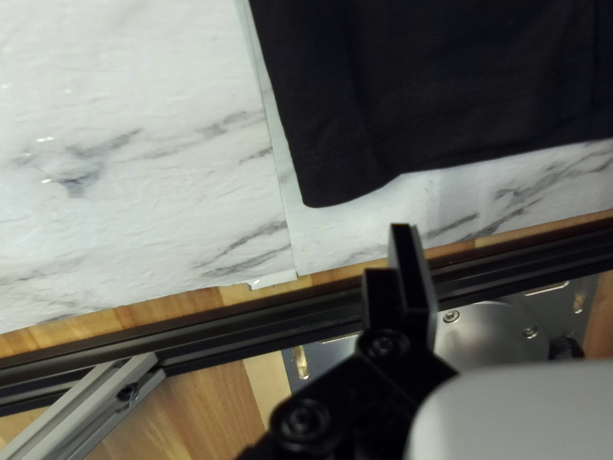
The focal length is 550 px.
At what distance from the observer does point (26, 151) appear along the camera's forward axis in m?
0.212

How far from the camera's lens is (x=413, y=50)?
0.206m

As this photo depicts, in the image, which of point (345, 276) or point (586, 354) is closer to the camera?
point (345, 276)

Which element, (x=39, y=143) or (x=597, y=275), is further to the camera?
(x=597, y=275)

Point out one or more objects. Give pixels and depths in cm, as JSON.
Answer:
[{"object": "metal brace", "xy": [50, 441], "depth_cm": 23.4}, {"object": "shirt", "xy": [343, 164], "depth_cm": 21.9}]

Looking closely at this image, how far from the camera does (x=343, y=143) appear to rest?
0.696ft

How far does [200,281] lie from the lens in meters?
0.261

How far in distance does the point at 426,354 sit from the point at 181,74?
14.6 cm

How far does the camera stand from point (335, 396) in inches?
3.94

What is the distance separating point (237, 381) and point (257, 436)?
0.183 ft

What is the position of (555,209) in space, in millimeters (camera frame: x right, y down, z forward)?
(126, -10, 272)

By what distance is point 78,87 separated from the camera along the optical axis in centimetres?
20.1

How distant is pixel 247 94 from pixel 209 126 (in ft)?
0.064

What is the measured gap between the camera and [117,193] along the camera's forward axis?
0.747 feet

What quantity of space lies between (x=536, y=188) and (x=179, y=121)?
0.551ft

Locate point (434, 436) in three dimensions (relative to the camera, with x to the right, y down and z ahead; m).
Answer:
(0.017, 0.027, 0.071)

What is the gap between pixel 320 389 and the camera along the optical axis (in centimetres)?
10.2

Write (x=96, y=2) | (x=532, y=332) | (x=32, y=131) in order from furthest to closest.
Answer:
1. (x=532, y=332)
2. (x=32, y=131)
3. (x=96, y=2)
